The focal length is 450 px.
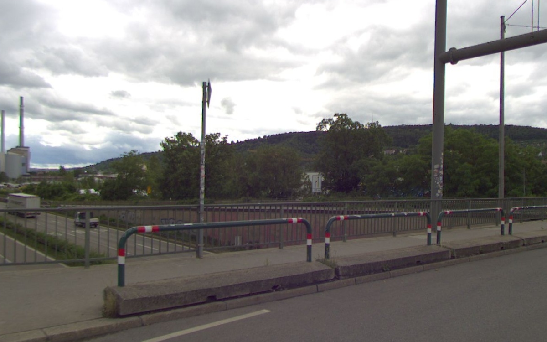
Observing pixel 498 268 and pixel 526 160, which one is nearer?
pixel 498 268

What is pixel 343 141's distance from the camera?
60.1 m

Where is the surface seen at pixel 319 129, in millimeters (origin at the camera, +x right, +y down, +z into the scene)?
(6169, -5307, 60702)

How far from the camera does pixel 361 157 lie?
58049 millimetres

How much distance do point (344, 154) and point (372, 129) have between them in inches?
220

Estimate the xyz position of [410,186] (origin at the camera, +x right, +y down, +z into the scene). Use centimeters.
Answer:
(1495, 159, 4878)

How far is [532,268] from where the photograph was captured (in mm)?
8285

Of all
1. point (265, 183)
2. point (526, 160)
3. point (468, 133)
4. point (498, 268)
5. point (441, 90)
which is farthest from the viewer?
point (265, 183)

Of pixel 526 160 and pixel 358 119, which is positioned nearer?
pixel 526 160

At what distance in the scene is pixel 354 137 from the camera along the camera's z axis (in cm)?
6449

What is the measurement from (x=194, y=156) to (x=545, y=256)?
227 ft

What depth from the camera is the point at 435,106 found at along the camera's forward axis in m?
14.8

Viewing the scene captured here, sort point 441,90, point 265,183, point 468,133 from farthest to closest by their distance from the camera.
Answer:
point 265,183 > point 468,133 > point 441,90

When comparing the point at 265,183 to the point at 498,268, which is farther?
the point at 265,183

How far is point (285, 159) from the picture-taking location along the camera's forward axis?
68301 millimetres

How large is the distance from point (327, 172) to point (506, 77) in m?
34.0

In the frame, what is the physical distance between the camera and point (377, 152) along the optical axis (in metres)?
59.3

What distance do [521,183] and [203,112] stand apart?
43.9 meters

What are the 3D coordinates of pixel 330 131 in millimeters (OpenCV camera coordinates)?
(7379, -4922, 58109)

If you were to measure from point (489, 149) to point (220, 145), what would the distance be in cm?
4437

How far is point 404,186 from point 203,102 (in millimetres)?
43480

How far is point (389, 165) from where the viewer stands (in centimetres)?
5022

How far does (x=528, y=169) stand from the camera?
4717 centimetres
